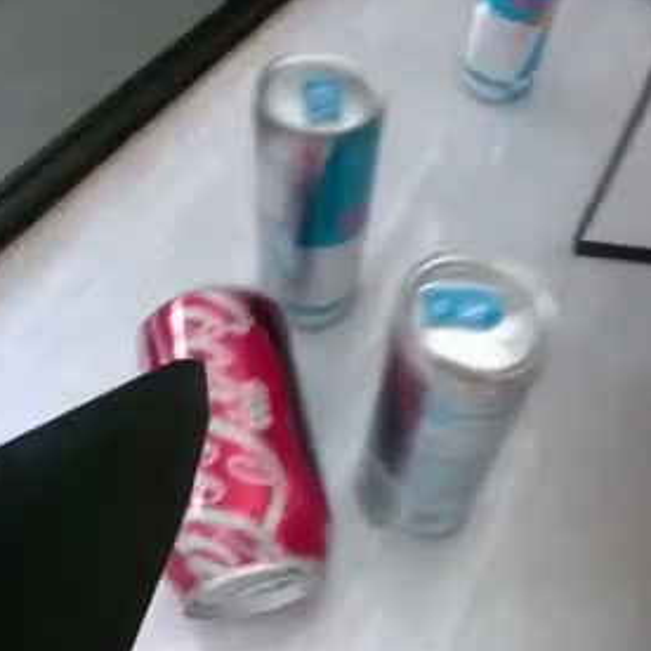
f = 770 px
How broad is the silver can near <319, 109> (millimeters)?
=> Approx. 48 millimeters
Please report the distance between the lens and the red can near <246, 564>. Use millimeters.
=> Approx. 259 millimeters
